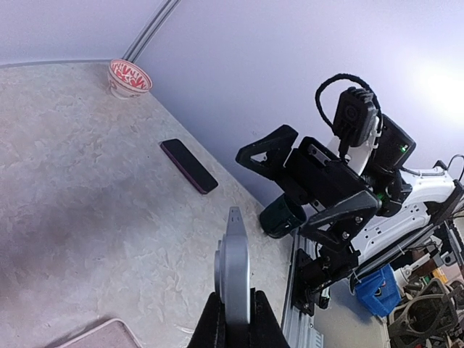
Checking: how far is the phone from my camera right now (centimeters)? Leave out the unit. 54
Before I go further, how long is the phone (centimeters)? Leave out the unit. 15
